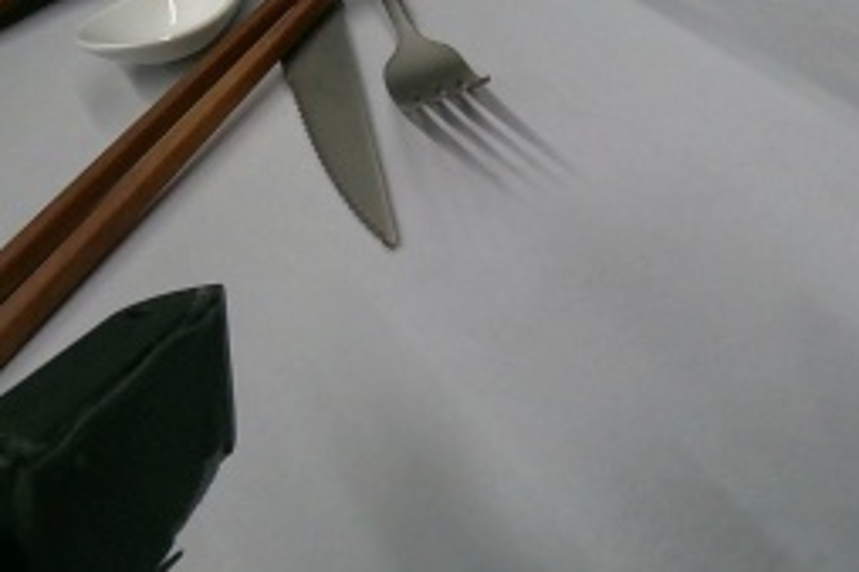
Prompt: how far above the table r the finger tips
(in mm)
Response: 38 mm

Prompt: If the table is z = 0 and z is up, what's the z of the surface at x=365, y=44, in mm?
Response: 0 mm

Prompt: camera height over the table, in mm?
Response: 131 mm

